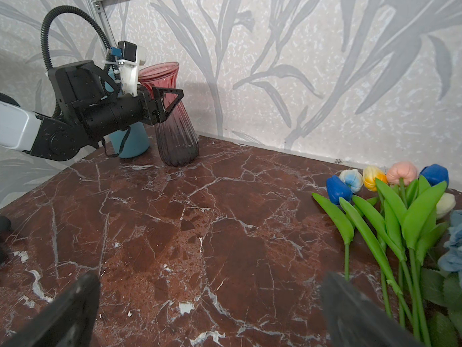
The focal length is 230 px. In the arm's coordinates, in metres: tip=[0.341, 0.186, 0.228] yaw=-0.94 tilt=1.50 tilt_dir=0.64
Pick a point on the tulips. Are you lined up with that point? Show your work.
Tulips: pixel (388, 202)
Spot straight below the gripper: below the image
Error right in the image ≈ 0.233 m
Error up in the image ≈ 0.195 m
Image right, in the arm's axes = (cos(yaw), sin(yaw)) = (cos(-0.94), sin(-0.94)) = (0.590, -0.808)
Image up, in the arm's axes = (-sin(yaw), cos(yaw)) = (0.808, 0.590)
Move = error right × image right + error up × image up = 0.233 × (0.590, -0.808) + 0.195 × (0.808, 0.590) = (0.295, -0.073) m
Goal = tip + move = (0.341, 0.186) + (0.295, -0.073) = (0.636, 0.113) m
Length of the move = √(0.295² + (-0.073)²) = 0.304 m
Lined up (within 0.02 m)? 0.304 ≥ 0.02, so no
